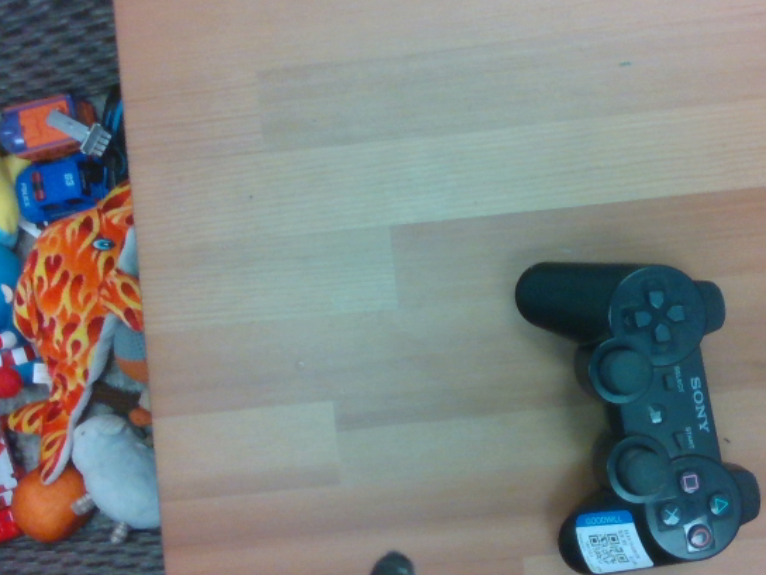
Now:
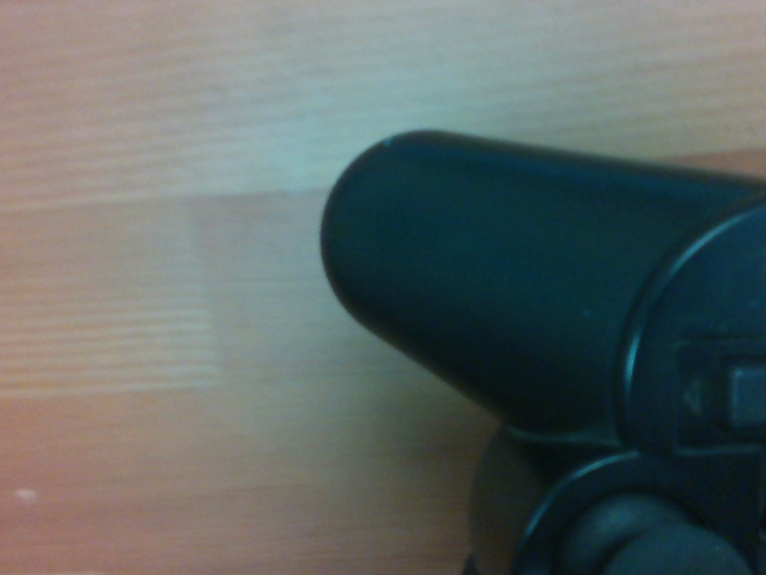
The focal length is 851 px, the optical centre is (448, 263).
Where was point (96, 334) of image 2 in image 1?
[344, 284]
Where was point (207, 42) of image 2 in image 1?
[402, 157]
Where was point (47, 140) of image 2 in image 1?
[329, 197]
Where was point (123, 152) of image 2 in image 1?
[362, 203]
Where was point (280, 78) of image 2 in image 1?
[433, 172]
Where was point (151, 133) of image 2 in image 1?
[375, 194]
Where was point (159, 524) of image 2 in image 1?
[368, 373]
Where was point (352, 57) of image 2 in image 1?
[464, 164]
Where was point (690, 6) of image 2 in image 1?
[609, 146]
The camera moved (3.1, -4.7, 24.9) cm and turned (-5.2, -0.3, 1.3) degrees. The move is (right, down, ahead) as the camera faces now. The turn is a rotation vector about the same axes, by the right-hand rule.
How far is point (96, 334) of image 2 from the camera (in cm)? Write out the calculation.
In image 1: (344, 284)
Lens distortion: small
Corrected for the turn = (344, 284) rotated by (5.2, 0.3, -1.3) degrees = (348, 209)
Parallax in x = 348 - 96 = 252 px
Pixels from centre = 348 - 448 = -100 px
Depth = (focal length * move right - pixels from centre * move ahead) / parallax = (851 * 3.1 - (-100) * 24.9) / 252 = (2638.1 - (-2490)) / 252 = 5128.1 / 252 = 20.3 cm
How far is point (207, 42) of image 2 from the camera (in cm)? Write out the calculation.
In image 1: (402, 157)
Lens distortion: small
Corrected for the turn = (402, 157) rotated by (5.2, 0.3, -1.3) degrees = (402, 79)
Parallax in x = 402 - 207 = 195 px
Pixels from centre = 402 - 448 = -46 px
Depth = (focal length * move right - pixels from centre * move ahead) / parallax = (851 * 3.1 - (-46) * 24.9) / 195 = (2638.1 - (-1145.4)) / 195 = 3783.5 / 195 = 19.4 cm
